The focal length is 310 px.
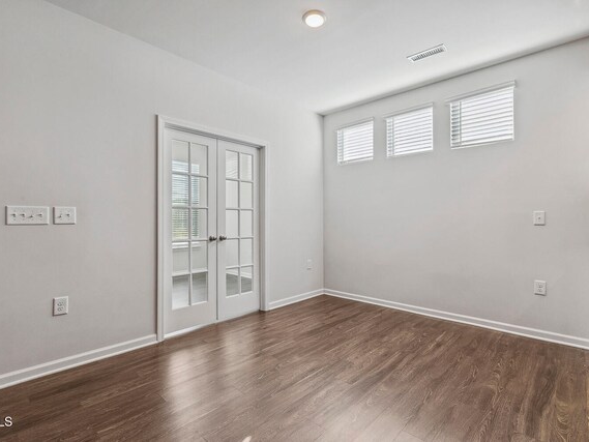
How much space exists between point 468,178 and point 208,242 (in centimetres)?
286

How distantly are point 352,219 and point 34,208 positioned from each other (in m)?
3.34

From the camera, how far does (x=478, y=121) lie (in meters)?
3.21

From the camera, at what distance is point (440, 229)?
3495mm

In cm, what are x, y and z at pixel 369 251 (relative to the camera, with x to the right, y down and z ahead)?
(101, 40, 417)

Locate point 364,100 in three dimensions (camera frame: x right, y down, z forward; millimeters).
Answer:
(942, -1593, 4136)

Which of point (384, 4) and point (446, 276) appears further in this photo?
point (446, 276)

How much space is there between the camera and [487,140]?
3.15m

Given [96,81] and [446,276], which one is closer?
[96,81]

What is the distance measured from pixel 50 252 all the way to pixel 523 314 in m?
4.09

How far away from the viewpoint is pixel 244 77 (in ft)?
11.5

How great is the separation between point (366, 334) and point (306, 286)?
5.01 ft

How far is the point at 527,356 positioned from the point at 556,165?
1703mm

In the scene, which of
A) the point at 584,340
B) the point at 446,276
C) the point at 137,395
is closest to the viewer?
the point at 137,395

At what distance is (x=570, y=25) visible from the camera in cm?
244

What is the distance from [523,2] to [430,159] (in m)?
1.62

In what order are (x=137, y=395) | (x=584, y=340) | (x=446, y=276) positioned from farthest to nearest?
(x=446, y=276)
(x=584, y=340)
(x=137, y=395)

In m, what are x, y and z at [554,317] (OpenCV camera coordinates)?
(2.37, 0.88, 2.76)

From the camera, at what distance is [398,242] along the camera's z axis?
3869mm

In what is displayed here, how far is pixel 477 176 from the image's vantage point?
3.22 m

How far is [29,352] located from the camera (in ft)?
7.65

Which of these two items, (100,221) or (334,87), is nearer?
(100,221)

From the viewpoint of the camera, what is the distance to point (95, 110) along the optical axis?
2.63 m
